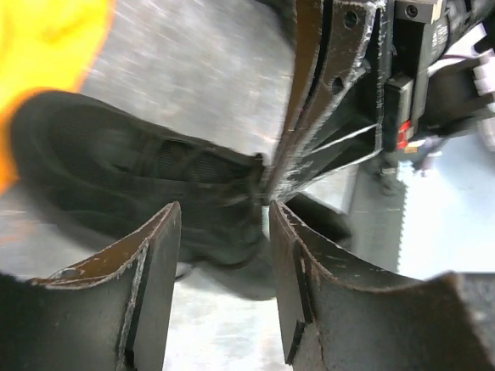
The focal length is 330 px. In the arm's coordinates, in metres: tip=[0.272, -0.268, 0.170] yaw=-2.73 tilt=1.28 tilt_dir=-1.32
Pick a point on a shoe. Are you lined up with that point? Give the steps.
Shoe: pixel (139, 177)
Where the gripper would land if lowered vertically: (133, 249)
Error right in the picture ~ -0.019 m
Error up in the picture ~ 0.039 m
Picture right, in the arm's axes = (cos(yaw), sin(yaw)) = (cos(-2.73), sin(-2.73)) = (-0.916, -0.400)
Picture up, in the arm's axes = (-sin(yaw), cos(yaw)) = (0.400, -0.916)
Move = error right * picture right + error up * picture up = -0.019 * (-0.916, -0.400) + 0.039 * (0.400, -0.916) = (0.033, -0.028) m
Target = tip + move = (0.272, -0.268) + (0.033, -0.028) = (0.305, -0.296) m
Distance to move = sqrt(0.033**2 + (-0.028)**2) = 0.043 m
Lined up (within 0.02 m)? 0.043 >= 0.02, so no
